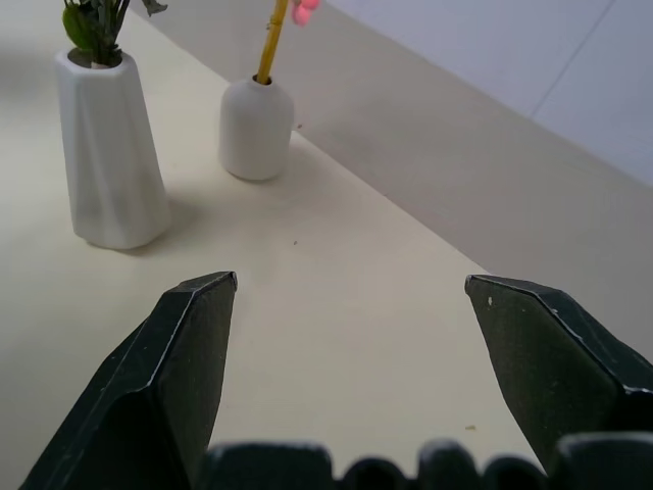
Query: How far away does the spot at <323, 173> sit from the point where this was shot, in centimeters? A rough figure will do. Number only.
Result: 46
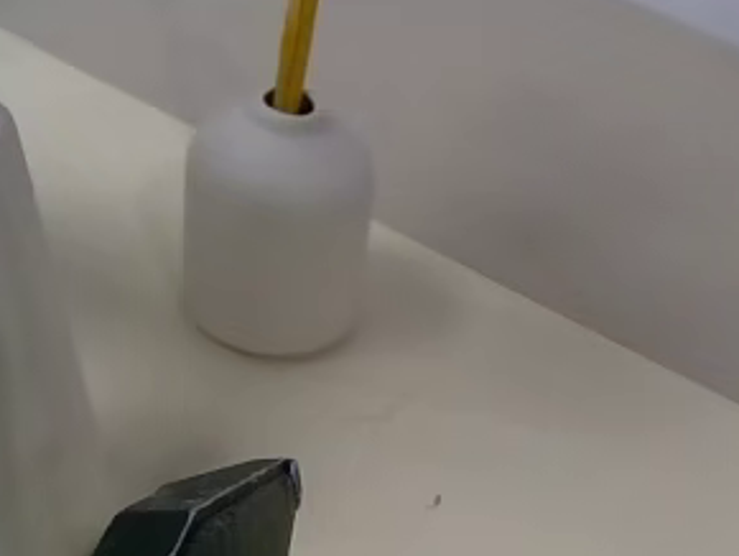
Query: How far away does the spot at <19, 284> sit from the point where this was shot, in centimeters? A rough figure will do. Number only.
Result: 26
